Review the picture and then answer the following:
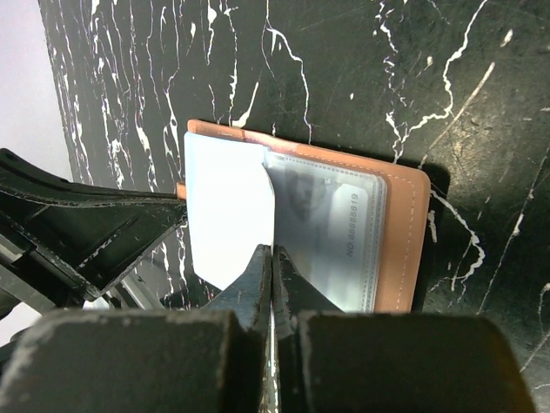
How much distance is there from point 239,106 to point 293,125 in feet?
0.13

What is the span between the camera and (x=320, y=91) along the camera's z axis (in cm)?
13.7

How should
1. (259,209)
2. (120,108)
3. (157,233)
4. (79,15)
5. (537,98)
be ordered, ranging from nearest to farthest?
(537,98) → (259,209) → (157,233) → (120,108) → (79,15)

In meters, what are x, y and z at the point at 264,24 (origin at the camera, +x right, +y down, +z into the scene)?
(-0.004, -0.081, 0.151)

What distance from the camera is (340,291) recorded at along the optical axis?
0.442 ft

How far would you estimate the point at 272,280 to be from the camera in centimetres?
10.4

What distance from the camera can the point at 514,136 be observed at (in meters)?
0.09

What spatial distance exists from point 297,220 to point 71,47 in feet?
1.28

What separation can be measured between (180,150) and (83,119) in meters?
0.26

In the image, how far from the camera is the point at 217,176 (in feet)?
0.60

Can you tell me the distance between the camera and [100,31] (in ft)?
1.01

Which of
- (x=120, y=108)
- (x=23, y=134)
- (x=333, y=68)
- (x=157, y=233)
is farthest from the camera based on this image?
(x=23, y=134)

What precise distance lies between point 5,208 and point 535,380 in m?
0.24

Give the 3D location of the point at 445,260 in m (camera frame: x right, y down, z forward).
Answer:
(0.057, 0.018, 0.113)

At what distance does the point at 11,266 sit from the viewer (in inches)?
7.34

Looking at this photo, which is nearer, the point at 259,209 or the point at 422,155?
the point at 422,155

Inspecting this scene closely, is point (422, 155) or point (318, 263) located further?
point (318, 263)

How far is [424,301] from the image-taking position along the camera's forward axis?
12.3 centimetres

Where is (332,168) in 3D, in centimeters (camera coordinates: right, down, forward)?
(2.1, -1.4, 12.6)

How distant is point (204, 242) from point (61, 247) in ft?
0.28

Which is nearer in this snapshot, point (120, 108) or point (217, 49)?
point (217, 49)

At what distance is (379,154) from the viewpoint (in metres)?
0.12

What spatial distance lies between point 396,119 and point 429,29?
2.8 cm
